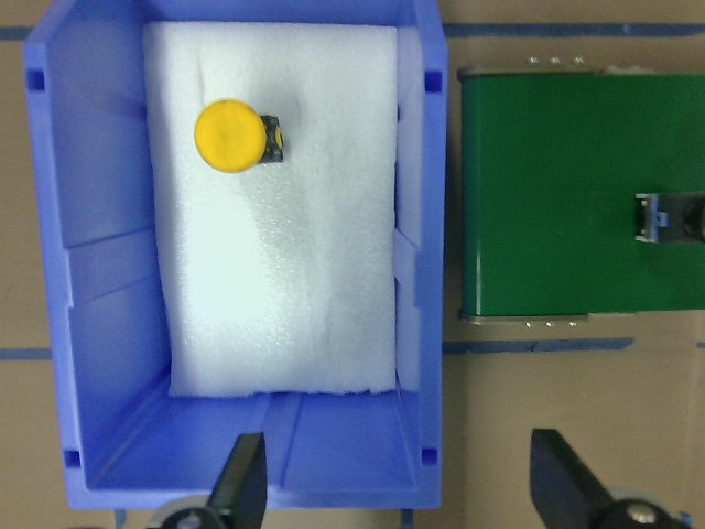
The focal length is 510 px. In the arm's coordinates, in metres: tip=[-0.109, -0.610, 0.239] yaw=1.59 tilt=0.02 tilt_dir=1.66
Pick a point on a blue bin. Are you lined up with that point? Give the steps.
Blue bin: at (140, 449)
Where the gripper would land: (367, 313)
Error right in the image ≈ -0.142 m
Error up in the image ≈ -0.067 m
Image right, in the arm's axes = (cos(yaw), sin(yaw)) = (cos(1.59), sin(1.59)) = (-0.019, 1.000)
Image up, in the arm's axes = (-sin(yaw), cos(yaw)) = (-1.000, -0.019)
Move = error right × image right + error up × image up = -0.142 × (-0.019, 1.000) + (-0.067) × (-1.000, -0.019) = (0.070, -0.141) m
New position = tip + move = (-0.109, -0.610) + (0.070, -0.141) = (-0.039, -0.751) m
Distance to move = √(0.070² + (-0.141)²) = 0.157 m
Lined up (within 0.02 m)? 0.157 ≥ 0.02, so no
